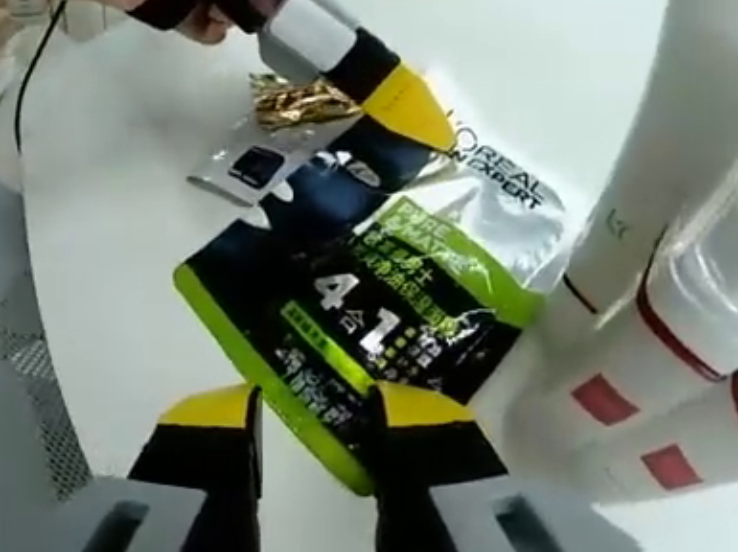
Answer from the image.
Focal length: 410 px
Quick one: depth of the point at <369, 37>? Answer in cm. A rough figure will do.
14 centimetres or so.
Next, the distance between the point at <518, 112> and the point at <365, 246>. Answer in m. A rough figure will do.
Around 0.13 metres, point to point.
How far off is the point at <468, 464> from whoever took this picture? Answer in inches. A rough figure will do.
3 inches or so.
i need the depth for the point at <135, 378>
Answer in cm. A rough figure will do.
13 centimetres, roughly.
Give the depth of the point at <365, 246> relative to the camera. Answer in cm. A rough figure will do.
It's roughly 16 centimetres from the lens.
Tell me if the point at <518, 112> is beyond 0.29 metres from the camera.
no
